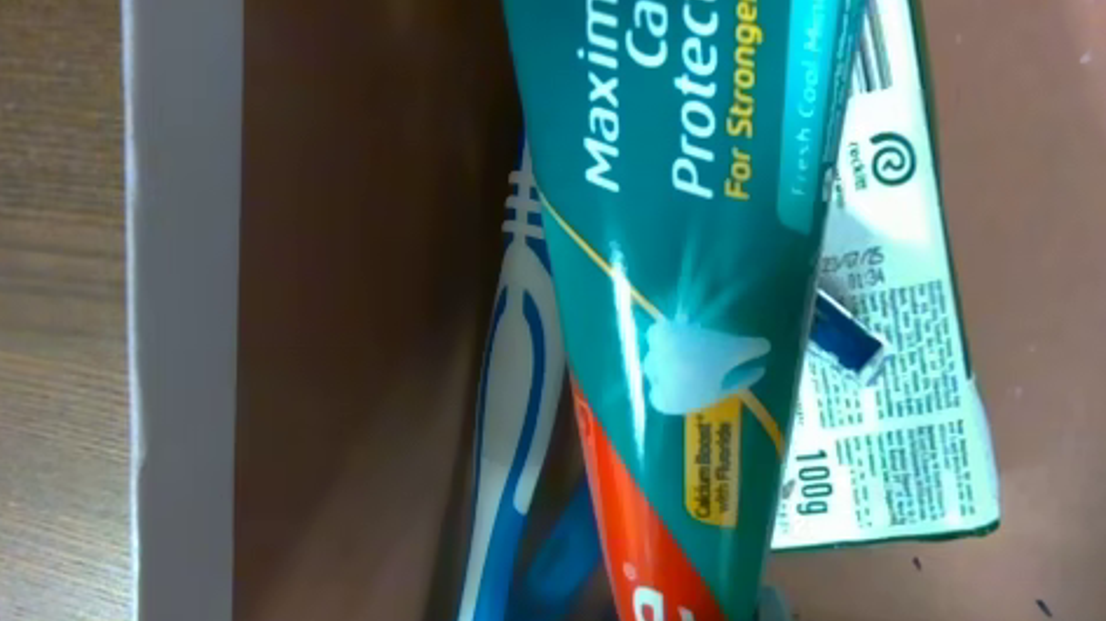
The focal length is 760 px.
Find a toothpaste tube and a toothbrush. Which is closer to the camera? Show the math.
Toothpaste tube: at (680, 36), depth: about 5.8 cm
Toothbrush: at (526, 350), depth: about 11.1 cm
Comparison: 5.8 < 11.1
Answer: toothpaste tube
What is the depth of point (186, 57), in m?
0.07
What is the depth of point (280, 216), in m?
0.08
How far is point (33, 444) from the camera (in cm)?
20.6
